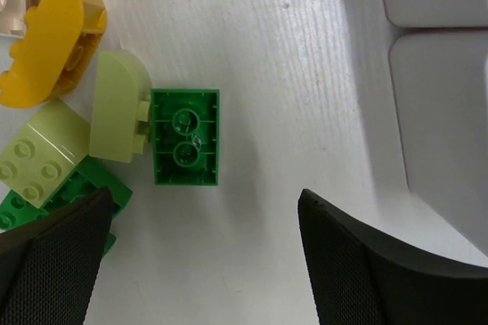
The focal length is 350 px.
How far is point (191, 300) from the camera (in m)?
0.224
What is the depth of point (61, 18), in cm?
14.0
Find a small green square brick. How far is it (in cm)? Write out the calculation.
Location: (185, 122)
Edge pixels: (185, 89), (185, 184)
Apparent size = 184 - 89 = 95 px
True size ≈ 4.6 cm
Depth = focal length * true size / apparent size = 350 * 4.6 / 95 = 16.9 cm
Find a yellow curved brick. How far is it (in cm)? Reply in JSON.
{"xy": [67, 24], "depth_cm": 14.1}
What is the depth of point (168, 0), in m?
0.167
